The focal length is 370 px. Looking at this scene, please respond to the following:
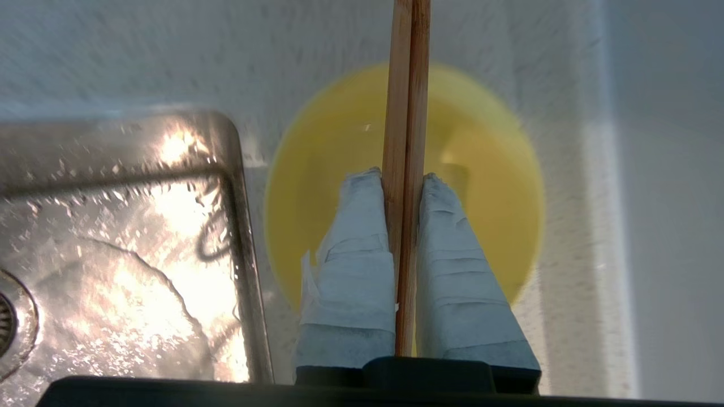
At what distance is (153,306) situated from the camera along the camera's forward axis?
14.01 inches

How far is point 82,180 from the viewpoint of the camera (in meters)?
0.331

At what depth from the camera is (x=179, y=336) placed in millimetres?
360

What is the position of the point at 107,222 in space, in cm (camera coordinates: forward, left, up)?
(34.8, 24.8, -1.8)

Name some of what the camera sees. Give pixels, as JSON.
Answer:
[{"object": "chopstick", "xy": [404, 85]}, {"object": "pale-yellow bowl", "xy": [487, 187]}]

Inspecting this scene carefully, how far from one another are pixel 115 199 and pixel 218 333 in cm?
16.6

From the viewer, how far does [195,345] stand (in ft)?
1.194

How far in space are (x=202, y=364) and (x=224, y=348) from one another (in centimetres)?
2.6

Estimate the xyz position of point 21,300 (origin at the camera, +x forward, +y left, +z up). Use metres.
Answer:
(0.330, 0.313, -0.088)

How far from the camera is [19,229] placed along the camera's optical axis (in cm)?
32.9

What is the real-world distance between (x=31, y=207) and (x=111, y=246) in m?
0.073

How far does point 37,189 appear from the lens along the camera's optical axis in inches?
12.78

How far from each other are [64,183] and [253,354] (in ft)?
0.788

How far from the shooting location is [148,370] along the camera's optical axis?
35.3cm

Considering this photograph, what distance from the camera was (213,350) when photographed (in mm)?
368
